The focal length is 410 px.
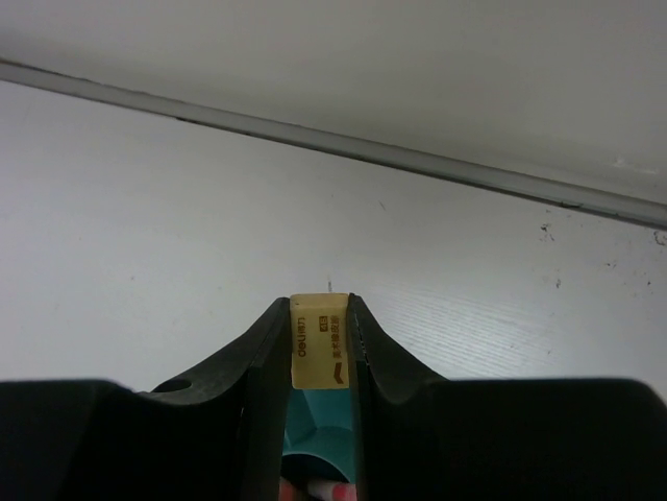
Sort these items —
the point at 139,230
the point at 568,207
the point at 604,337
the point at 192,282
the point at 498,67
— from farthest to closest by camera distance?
the point at 139,230 → the point at 192,282 → the point at 568,207 → the point at 604,337 → the point at 498,67

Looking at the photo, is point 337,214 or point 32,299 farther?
point 32,299

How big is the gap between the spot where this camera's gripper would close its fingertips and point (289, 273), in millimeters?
204

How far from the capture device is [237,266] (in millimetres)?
360

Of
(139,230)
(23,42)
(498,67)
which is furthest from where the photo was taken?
(23,42)

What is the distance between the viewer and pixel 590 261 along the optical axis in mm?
313

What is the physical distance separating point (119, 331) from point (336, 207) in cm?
22.0

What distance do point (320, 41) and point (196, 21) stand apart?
102mm

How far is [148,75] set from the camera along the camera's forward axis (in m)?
0.41

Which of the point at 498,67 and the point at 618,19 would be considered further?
the point at 498,67

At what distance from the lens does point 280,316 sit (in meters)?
0.12

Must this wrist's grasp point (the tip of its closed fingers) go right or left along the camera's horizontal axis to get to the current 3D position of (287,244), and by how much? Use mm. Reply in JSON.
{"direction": "left", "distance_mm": 37}

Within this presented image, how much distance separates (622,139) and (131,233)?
0.41 m

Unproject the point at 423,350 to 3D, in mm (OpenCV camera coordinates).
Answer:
(67, 74, 314)

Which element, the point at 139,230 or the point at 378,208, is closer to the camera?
the point at 378,208

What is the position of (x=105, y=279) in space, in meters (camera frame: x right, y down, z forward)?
(-0.212, 0.024, 0.378)

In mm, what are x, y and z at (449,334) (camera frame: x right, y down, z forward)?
(87, 62, 314)

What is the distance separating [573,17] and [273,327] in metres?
0.22

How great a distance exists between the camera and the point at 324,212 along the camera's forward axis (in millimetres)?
361

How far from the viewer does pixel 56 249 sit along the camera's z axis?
39.7 centimetres

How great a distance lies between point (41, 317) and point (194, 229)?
165mm

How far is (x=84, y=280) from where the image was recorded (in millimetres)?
381

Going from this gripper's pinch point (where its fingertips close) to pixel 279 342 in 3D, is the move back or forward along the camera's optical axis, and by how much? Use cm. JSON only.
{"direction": "back", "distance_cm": 3.7}

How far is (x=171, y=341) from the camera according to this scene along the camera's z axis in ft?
1.15

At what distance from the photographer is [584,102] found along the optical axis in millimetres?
256

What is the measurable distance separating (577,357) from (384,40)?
0.26 m

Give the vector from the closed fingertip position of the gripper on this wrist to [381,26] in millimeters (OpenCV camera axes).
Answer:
(34, -159, 104)
